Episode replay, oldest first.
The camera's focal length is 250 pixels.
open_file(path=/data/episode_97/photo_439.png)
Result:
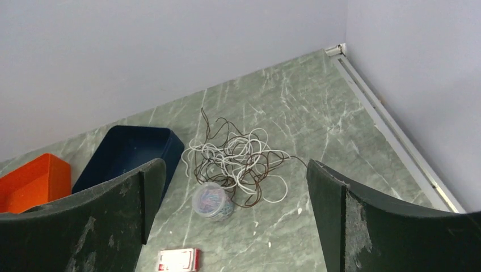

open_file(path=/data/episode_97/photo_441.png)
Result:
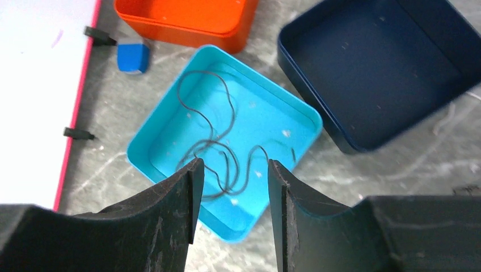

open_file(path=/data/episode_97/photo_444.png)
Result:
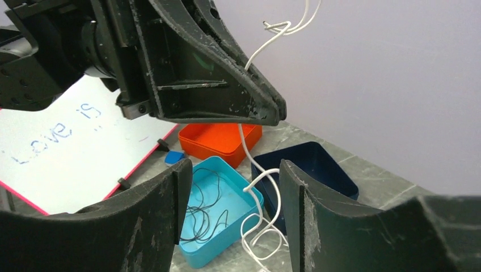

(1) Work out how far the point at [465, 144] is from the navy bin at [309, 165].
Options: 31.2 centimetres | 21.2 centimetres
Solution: 31.2 centimetres
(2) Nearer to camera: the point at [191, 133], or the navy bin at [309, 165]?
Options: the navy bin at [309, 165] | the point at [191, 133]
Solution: the navy bin at [309, 165]
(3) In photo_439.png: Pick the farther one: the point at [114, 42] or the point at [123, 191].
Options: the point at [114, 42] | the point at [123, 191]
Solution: the point at [114, 42]
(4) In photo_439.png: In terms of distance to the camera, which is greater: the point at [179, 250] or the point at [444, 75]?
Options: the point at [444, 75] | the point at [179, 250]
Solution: the point at [179, 250]
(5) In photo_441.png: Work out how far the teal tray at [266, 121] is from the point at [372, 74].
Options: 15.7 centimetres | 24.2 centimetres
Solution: 15.7 centimetres
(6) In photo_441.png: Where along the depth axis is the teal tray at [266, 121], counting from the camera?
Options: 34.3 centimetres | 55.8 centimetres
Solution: 34.3 centimetres
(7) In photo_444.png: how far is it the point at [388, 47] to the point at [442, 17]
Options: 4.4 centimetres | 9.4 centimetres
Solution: 9.4 centimetres
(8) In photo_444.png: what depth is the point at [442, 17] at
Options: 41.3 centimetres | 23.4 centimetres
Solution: 41.3 centimetres
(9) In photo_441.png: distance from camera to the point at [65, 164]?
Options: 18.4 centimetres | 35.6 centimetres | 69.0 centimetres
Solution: 35.6 centimetres
